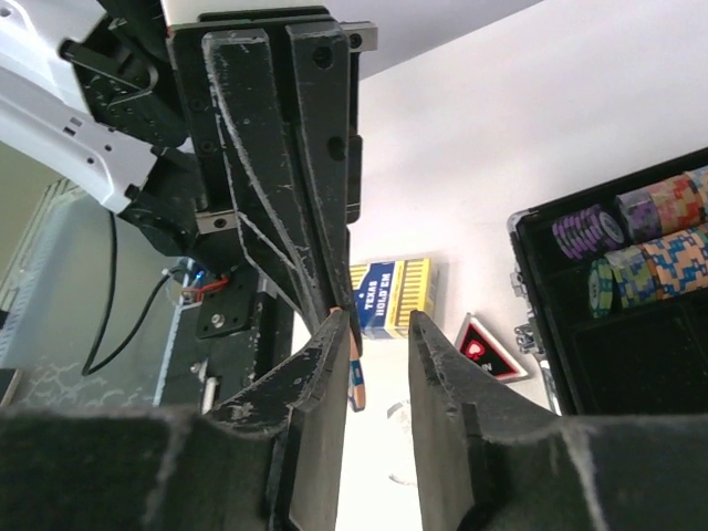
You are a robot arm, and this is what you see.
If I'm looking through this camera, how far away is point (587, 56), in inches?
Estimated at 18.2 inches.

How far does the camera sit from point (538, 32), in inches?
About 20.3 inches from the camera.

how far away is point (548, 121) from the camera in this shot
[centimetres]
I'd say 44.7 centimetres.

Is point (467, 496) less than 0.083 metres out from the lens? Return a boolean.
True

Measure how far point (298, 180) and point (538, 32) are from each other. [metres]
About 0.462 metres apart.

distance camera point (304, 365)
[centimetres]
The camera is 9.9 centimetres from point (304, 365).

